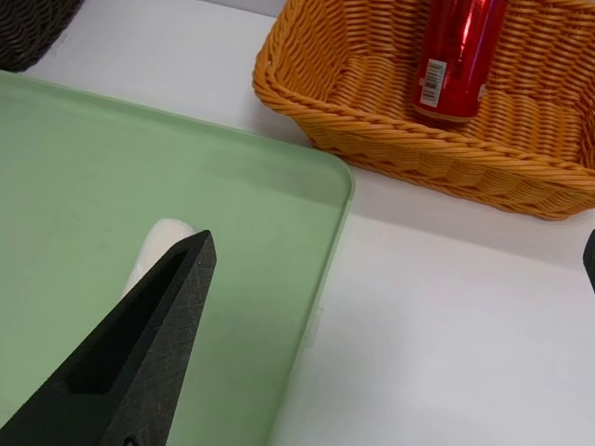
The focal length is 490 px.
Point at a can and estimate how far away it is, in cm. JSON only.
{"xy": [461, 54], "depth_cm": 37.2}
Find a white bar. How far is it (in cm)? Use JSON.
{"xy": [161, 231], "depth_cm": 29.9}
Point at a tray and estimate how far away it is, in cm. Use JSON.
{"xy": [23, 219], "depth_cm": 36.1}
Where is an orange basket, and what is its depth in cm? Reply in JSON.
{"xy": [472, 160], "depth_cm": 31.6}
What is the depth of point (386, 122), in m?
0.318
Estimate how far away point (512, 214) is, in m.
0.401
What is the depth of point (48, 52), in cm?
45.0
